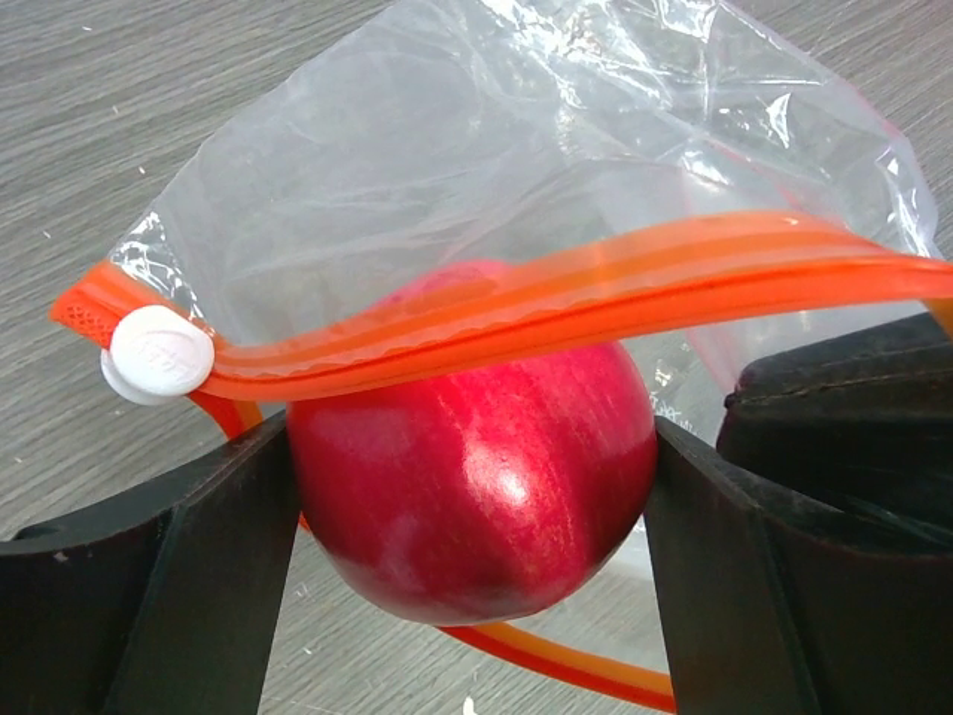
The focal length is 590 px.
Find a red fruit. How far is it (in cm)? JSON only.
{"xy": [477, 477], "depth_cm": 9.6}
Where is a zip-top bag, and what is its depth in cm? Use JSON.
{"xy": [447, 164], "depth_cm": 26.6}
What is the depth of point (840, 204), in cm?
32.4
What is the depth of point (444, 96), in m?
0.27
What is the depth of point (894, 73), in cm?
35.5
